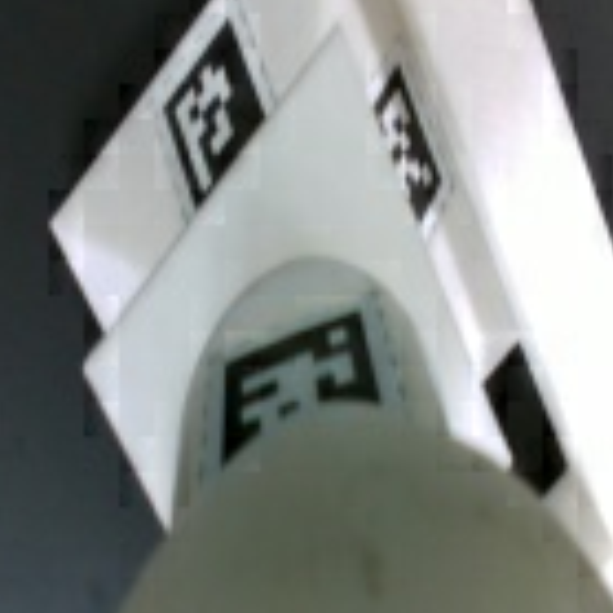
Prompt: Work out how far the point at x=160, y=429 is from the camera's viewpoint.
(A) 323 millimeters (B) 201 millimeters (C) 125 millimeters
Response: C

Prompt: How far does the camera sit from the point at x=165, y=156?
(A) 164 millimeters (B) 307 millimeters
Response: A

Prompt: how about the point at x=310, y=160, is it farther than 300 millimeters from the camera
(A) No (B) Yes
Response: A

